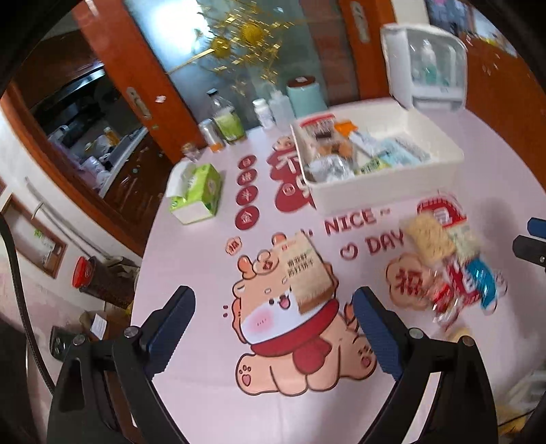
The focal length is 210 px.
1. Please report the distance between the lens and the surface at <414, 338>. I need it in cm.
The depth is 6.2 cm.
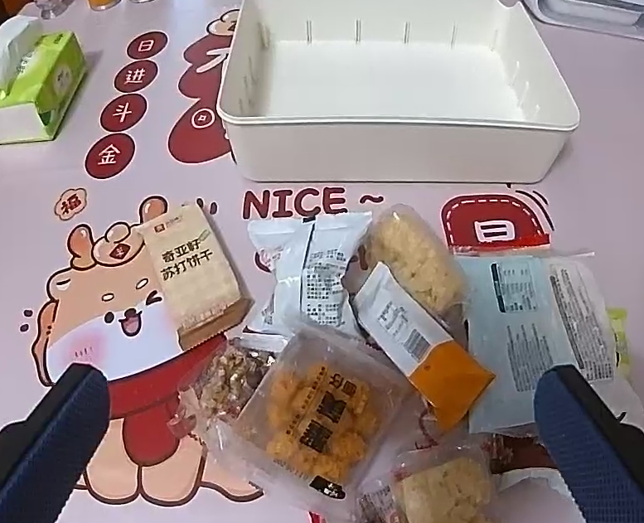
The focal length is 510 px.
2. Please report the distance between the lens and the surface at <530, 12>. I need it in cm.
The depth is 64.1 cm.
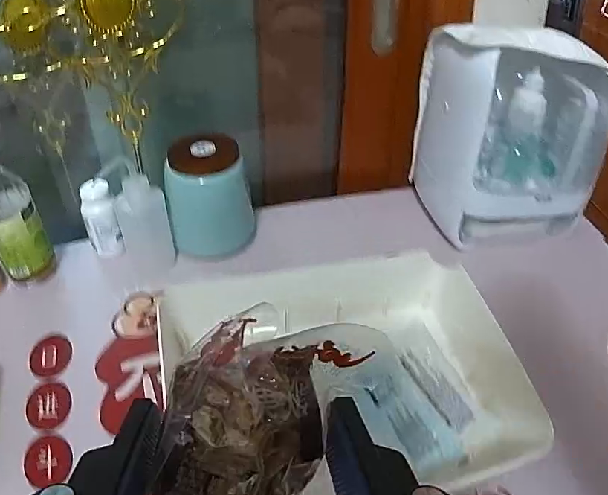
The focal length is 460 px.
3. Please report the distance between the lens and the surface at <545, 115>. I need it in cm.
The depth is 53.7 cm.
